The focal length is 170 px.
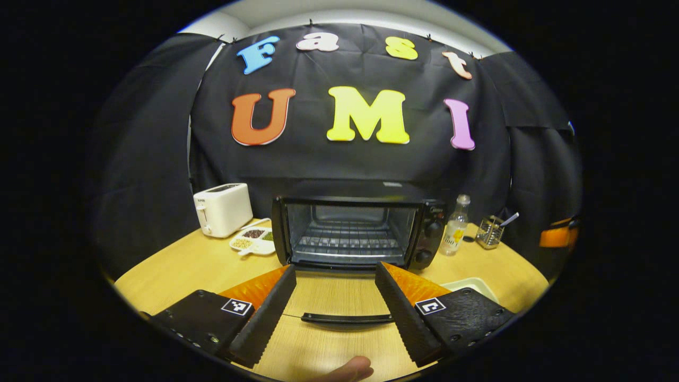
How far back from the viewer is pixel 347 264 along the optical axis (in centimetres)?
31.2

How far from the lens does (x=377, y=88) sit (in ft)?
1.89

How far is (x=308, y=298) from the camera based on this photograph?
250 mm

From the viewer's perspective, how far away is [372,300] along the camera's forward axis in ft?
0.80

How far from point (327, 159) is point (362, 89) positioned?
1.260 ft

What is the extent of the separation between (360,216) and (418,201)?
0.26 metres

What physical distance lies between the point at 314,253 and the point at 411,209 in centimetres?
22.1

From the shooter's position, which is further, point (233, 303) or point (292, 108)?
point (292, 108)

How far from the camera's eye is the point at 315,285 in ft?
0.95

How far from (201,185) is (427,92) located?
1.19m

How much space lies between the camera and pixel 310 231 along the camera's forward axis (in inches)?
17.18

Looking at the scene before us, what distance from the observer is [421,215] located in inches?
10.47

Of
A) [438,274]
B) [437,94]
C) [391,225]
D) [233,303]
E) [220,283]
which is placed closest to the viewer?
[233,303]

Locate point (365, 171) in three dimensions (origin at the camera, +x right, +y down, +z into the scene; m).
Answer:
(0.102, -0.100, 0.622)

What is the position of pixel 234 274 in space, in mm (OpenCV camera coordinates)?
(-229, 199, 287)

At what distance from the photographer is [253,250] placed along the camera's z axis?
1.217 feet

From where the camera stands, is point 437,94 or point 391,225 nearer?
point 391,225

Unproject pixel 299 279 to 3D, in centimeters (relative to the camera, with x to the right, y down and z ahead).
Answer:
(-8.0, 19.7, 30.5)

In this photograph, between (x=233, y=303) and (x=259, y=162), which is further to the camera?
(x=259, y=162)

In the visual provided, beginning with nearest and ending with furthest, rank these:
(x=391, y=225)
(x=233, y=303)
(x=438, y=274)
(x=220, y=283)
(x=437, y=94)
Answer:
(x=233, y=303)
(x=220, y=283)
(x=438, y=274)
(x=391, y=225)
(x=437, y=94)

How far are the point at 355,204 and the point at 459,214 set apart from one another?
0.911 feet

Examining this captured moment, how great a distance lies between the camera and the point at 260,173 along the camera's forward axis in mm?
631

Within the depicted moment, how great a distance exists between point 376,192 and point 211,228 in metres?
0.48
